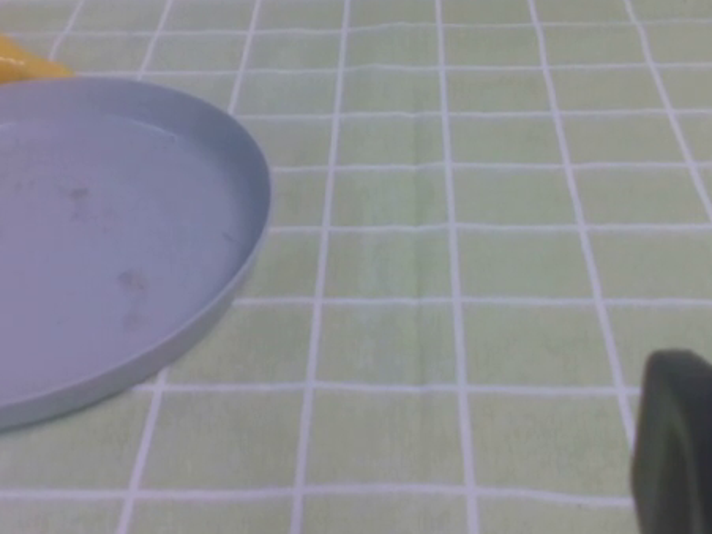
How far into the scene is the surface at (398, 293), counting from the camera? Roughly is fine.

Maybe 34 centimeters.

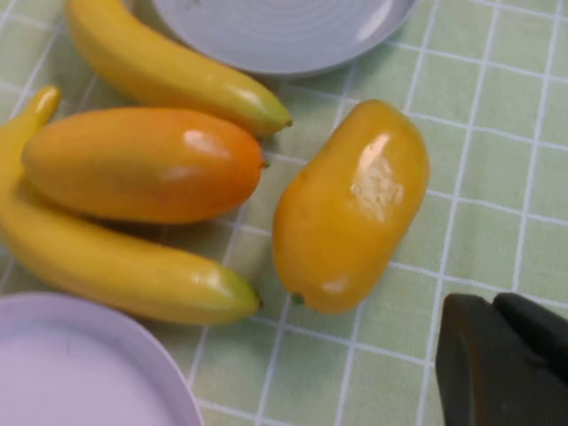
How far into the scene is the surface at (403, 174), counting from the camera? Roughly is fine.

Maybe 27 centimeters.

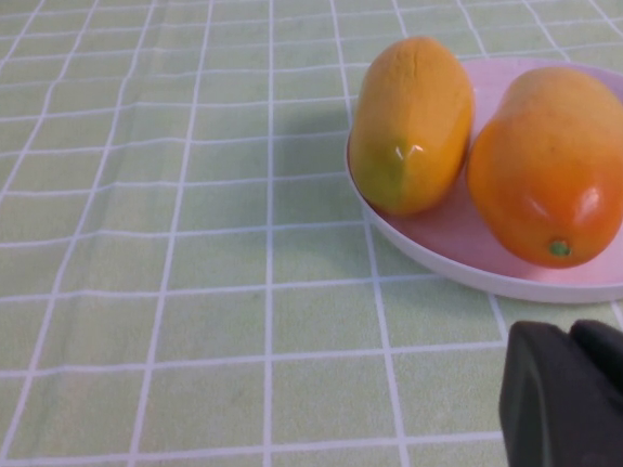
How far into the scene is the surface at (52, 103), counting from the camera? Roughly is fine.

Maybe 43 centimeters.

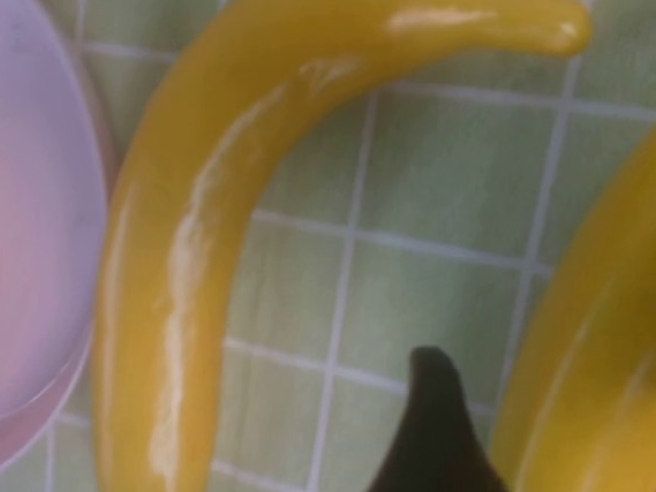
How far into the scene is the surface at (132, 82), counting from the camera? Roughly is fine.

Maybe 21 centimeters.

